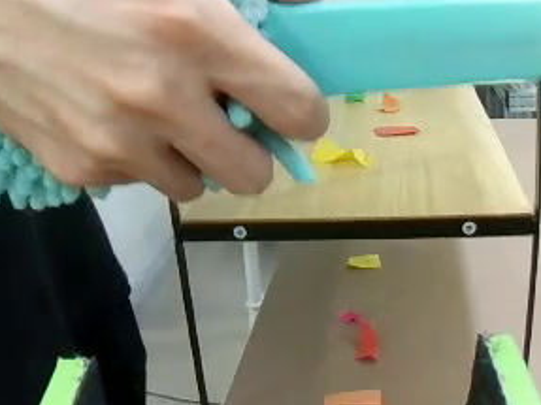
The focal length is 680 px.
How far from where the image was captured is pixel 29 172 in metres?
0.242

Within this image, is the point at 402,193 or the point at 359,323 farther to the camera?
the point at 359,323

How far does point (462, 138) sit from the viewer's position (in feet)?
1.577

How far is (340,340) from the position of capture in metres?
0.548

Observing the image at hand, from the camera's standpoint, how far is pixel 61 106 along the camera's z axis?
0.631 feet

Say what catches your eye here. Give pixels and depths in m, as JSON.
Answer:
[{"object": "duster handle", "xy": [479, 40], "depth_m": 0.213}]

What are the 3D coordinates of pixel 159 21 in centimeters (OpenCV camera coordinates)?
(-3.0, -4.9, 17.8)

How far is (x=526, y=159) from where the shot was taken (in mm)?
915

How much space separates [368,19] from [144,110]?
79 mm

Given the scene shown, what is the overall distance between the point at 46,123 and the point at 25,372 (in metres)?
0.333

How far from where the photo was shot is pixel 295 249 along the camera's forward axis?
715 millimetres

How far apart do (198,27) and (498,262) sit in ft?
1.739

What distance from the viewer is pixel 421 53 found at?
21.6 centimetres

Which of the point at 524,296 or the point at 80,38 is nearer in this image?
the point at 80,38

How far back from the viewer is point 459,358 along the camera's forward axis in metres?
0.504

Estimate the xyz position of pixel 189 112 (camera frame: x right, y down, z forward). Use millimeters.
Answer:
(-23, -26, 192)

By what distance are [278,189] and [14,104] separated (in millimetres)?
239

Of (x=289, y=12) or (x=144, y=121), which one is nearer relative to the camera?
(x=144, y=121)
